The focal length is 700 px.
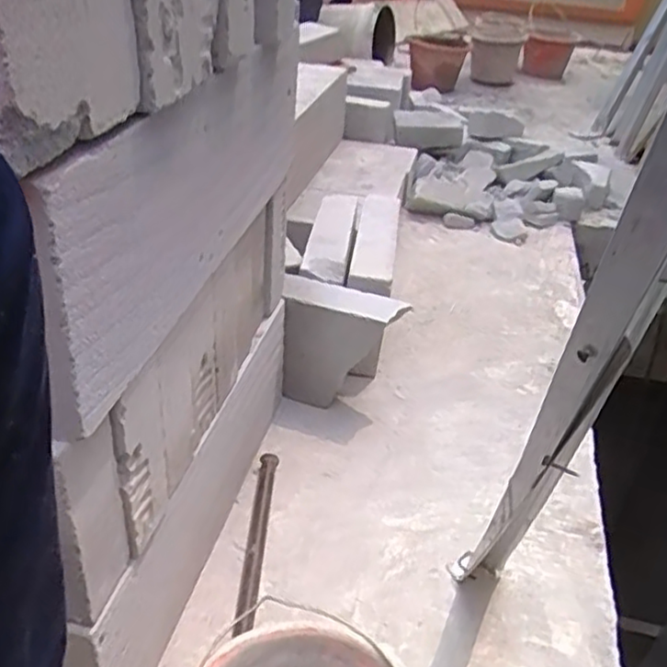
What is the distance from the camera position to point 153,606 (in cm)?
73.8

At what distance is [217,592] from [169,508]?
18.6cm

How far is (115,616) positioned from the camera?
642 mm

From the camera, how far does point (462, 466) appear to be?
1.08 m

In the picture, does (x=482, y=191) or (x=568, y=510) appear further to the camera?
(x=482, y=191)

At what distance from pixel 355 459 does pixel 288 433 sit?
0.12 metres

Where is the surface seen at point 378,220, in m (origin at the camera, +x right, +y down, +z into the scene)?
(0.090, -0.229, 1.413)

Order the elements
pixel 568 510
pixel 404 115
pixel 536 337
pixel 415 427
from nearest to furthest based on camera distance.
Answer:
pixel 568 510 → pixel 415 427 → pixel 536 337 → pixel 404 115

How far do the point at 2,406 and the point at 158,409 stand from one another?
1.444ft

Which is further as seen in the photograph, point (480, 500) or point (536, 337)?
point (536, 337)

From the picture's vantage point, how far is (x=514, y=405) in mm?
1198

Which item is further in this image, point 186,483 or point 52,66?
point 186,483

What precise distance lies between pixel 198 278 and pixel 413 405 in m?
0.60

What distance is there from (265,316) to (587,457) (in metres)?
0.54

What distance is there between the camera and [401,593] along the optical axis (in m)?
0.87

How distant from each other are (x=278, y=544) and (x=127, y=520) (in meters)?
0.34

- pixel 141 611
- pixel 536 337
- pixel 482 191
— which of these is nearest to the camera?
pixel 141 611

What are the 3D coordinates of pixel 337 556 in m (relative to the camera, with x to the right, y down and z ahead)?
(0.005, 0.293, 0.921)

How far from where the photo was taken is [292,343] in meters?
1.13

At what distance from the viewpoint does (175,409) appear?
2.317 feet

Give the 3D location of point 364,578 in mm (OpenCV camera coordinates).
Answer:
(39, 311, 891)

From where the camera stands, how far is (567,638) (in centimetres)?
83.5

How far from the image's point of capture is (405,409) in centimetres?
118.8
